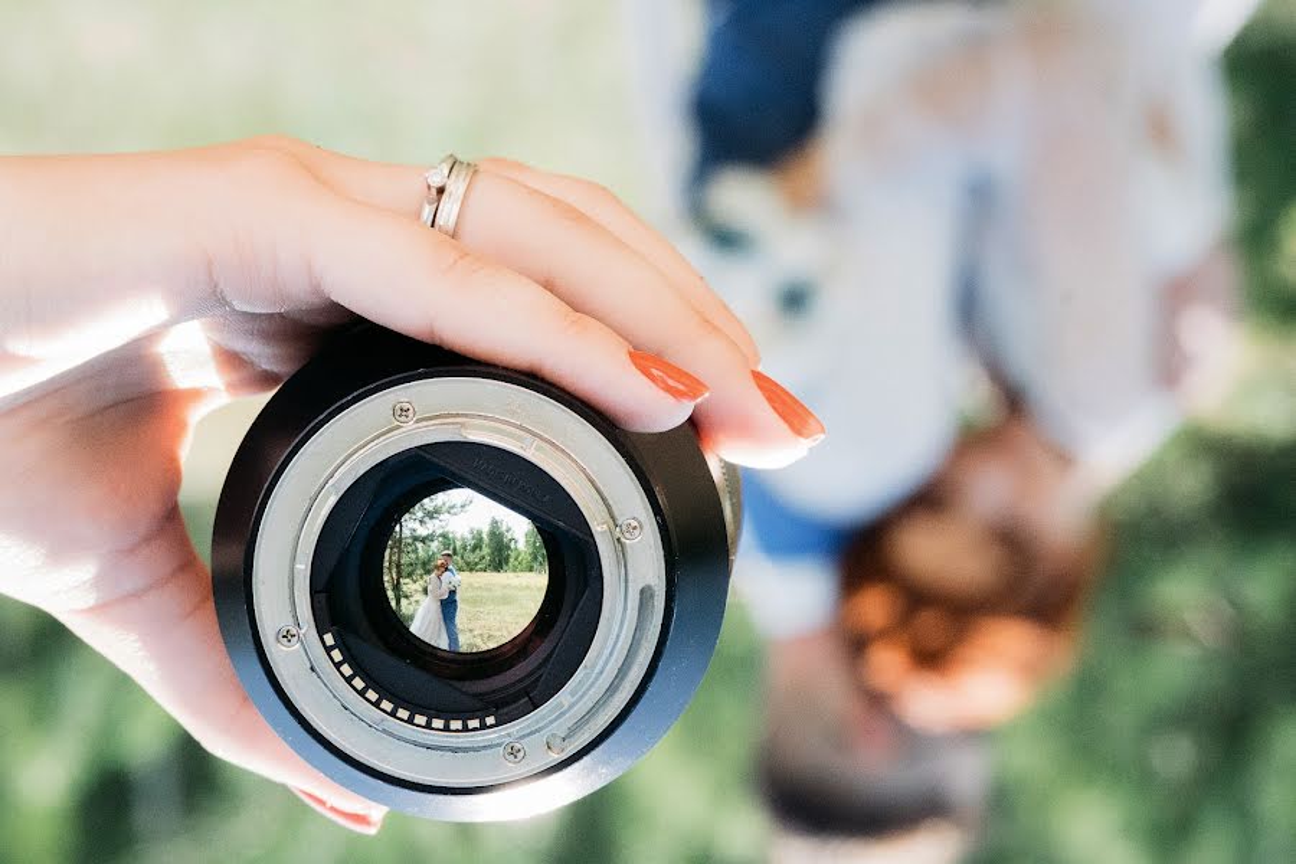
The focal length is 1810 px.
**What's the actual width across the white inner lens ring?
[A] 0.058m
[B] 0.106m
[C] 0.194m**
[A] 0.058m

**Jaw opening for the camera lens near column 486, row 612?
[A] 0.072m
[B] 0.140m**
[A] 0.072m

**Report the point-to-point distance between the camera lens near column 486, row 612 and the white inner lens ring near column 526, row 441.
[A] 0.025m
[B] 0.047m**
[A] 0.025m

